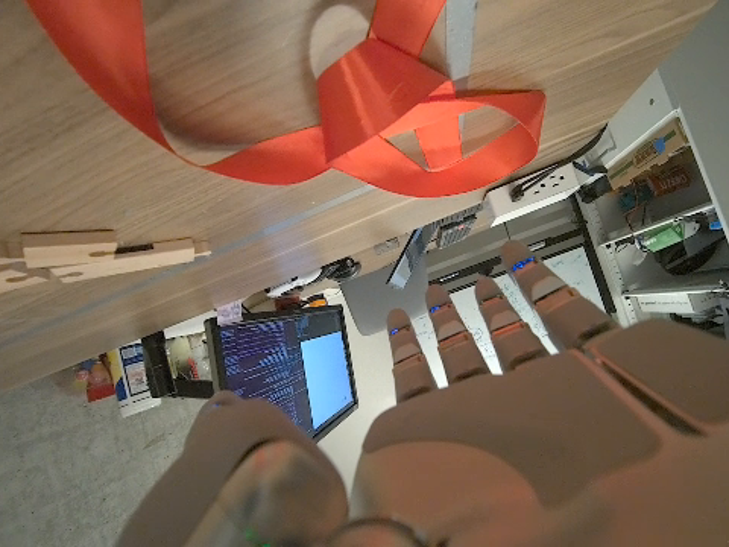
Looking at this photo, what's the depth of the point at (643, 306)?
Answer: 1784 millimetres
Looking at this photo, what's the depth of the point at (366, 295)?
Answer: 1761 millimetres
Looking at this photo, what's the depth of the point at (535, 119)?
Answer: 293 millimetres
